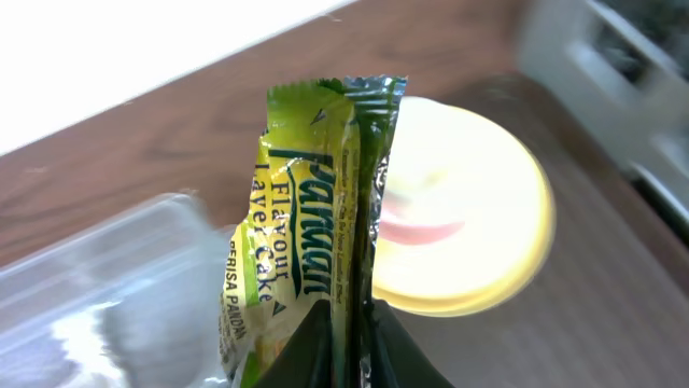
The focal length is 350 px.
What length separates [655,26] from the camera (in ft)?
0.758

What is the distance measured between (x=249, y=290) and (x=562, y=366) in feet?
0.823

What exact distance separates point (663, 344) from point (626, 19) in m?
0.227

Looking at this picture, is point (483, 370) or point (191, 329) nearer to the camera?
point (483, 370)

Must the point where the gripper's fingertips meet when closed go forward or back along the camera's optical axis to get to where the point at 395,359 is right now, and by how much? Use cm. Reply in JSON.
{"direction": "back", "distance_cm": 3.2}

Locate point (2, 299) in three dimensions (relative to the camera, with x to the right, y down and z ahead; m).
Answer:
(-0.278, 0.084, 0.280)

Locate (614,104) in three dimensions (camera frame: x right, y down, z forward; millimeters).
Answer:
(205, -70, 267)

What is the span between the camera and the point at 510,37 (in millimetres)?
374

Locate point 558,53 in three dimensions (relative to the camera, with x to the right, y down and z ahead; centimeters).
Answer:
(18.3, -12.3, 30.0)

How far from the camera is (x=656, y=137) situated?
0.244m

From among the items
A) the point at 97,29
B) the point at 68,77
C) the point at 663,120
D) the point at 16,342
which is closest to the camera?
the point at 663,120

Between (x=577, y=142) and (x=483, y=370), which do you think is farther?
(x=577, y=142)

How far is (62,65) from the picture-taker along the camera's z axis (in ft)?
1.254

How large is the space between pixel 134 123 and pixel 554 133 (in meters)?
0.469

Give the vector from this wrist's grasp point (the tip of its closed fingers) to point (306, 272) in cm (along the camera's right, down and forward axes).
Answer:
(-1.1, -1.1, 0.8)

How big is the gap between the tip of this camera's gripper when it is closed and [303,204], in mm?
34

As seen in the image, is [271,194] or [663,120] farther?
[663,120]

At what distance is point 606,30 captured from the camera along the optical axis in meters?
0.249

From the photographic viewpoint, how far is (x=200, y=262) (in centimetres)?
32.9

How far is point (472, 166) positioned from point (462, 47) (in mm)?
155

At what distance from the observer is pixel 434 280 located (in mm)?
286

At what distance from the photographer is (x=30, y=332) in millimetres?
333

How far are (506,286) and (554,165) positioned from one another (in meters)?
0.119

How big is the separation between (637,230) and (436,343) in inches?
7.19

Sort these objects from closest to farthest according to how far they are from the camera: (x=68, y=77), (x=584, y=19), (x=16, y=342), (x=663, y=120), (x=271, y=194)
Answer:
(x=271, y=194), (x=663, y=120), (x=584, y=19), (x=16, y=342), (x=68, y=77)

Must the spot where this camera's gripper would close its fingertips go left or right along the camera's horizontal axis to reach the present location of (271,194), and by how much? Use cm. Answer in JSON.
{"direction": "left", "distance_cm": 2.2}

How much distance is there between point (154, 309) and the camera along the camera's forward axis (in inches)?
12.59
